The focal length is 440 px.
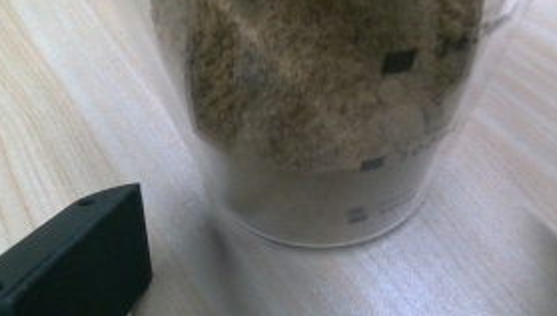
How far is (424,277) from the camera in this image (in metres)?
0.09

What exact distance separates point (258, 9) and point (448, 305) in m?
0.07

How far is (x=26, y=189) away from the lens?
4.35 inches

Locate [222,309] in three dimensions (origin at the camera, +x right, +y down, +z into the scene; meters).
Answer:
(-0.011, 0.031, 0.090)

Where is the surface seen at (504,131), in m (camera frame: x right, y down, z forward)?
(0.060, -0.007, 0.110)

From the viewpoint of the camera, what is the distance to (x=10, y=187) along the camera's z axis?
0.365ft

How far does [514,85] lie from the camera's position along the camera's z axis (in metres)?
0.12

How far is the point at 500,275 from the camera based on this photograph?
9.1cm

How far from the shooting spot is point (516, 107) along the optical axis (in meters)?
0.11

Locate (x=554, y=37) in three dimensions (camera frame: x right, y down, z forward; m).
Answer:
(0.087, -0.038, 0.130)

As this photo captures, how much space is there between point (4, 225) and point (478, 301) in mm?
108

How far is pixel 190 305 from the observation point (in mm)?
91

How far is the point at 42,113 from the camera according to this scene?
125 mm

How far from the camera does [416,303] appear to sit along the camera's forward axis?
0.289ft
